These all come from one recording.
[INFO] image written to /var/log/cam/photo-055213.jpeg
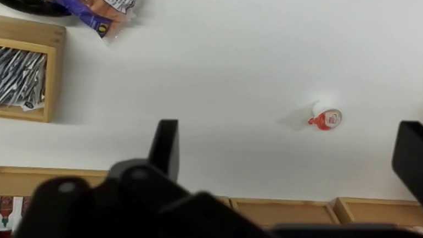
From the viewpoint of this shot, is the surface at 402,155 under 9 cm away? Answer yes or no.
No
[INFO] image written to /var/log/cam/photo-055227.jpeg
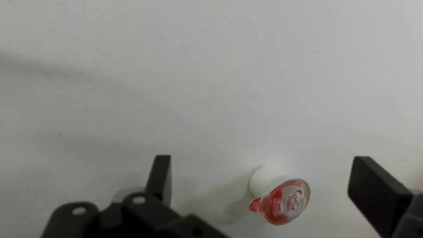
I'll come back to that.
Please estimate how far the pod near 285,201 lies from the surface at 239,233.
5.2 cm
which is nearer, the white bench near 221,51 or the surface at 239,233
The white bench near 221,51
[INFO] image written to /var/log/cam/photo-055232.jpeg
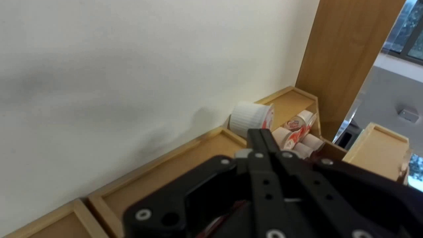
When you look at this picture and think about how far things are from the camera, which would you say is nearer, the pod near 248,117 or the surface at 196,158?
The surface at 196,158
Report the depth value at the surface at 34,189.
15.5 cm
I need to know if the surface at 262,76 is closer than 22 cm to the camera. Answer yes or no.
No
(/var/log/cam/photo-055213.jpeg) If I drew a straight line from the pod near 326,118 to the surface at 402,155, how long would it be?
38.1 cm
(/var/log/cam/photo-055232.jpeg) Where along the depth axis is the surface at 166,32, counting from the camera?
17.2 cm
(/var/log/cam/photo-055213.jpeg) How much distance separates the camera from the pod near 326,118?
52.9 cm
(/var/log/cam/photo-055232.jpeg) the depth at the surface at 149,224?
8.2 cm
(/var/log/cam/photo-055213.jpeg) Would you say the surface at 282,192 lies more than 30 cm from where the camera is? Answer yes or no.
Yes
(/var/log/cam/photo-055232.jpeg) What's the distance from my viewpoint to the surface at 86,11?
12.8 cm
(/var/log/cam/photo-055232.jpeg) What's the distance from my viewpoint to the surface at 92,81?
14.9 cm
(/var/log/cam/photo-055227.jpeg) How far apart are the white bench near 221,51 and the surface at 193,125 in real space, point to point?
4.7 cm
